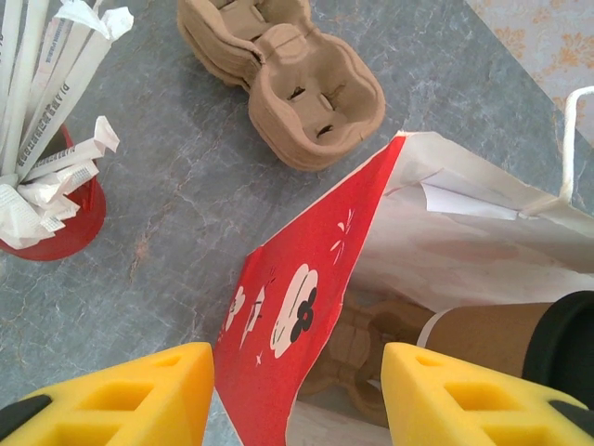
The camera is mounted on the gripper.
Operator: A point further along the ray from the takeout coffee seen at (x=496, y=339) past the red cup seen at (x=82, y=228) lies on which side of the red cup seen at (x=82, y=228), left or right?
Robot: left
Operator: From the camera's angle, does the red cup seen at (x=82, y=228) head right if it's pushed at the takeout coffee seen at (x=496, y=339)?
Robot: yes
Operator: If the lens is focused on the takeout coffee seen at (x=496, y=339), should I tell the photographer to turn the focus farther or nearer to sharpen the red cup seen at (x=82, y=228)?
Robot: farther
